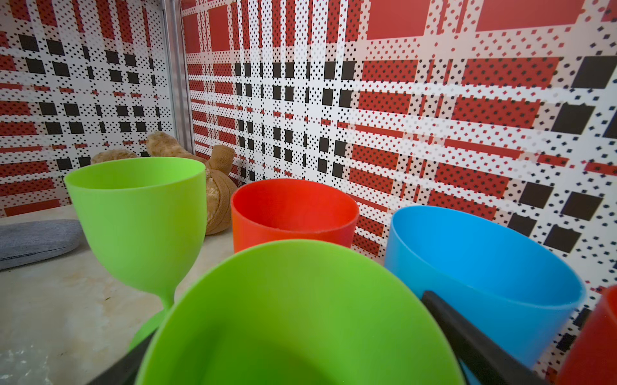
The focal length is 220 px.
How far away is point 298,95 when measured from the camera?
362 mm

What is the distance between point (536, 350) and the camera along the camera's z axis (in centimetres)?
9.1

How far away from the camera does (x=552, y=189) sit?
8.01 inches

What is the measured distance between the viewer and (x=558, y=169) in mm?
197

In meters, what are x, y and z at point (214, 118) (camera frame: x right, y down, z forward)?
(-0.237, -0.163, 0.533)

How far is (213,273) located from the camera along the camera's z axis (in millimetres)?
78

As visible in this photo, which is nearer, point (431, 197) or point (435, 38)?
point (435, 38)

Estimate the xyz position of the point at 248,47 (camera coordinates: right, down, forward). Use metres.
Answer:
(-0.115, -0.248, 0.403)

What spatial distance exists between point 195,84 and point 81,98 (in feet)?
0.721

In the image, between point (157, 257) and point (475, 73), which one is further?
point (475, 73)

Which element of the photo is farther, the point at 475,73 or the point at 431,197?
the point at 431,197

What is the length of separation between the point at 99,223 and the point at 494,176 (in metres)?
0.344

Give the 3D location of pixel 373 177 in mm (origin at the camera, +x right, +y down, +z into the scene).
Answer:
(92, -16, 316)

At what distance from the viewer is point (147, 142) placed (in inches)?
19.25

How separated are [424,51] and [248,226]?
0.257m

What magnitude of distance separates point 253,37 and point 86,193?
368mm

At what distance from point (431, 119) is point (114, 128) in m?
0.646

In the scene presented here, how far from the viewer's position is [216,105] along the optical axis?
51.4 centimetres

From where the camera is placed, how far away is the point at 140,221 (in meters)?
0.143

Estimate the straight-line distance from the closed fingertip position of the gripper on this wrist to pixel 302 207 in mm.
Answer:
89

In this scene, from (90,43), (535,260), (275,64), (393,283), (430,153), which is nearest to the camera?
(393,283)

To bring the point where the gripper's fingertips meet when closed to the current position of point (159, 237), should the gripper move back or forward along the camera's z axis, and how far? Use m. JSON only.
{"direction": "forward", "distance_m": 0.059}

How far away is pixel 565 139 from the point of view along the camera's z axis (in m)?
0.190

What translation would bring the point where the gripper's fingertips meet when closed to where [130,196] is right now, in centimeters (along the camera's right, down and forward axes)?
(-11.4, -4.7, 4.1)

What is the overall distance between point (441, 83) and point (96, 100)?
2.125 ft

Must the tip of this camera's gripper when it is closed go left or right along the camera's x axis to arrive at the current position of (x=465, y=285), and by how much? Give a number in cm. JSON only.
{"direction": "right", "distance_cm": 6.3}

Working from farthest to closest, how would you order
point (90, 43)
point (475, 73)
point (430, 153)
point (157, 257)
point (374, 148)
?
point (90, 43)
point (374, 148)
point (430, 153)
point (475, 73)
point (157, 257)
